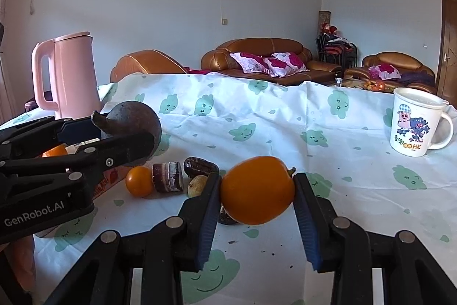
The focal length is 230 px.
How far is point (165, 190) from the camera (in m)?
0.227
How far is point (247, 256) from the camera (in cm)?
16.3
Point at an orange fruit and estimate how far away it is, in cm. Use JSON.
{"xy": [257, 191], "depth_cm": 10.3}
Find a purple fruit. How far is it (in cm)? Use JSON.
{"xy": [135, 125], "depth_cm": 13.7}
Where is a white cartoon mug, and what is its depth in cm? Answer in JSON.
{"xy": [416, 125], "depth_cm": 28.7}
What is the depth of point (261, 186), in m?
0.104
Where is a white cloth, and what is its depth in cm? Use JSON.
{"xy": [418, 198], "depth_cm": 21.2}
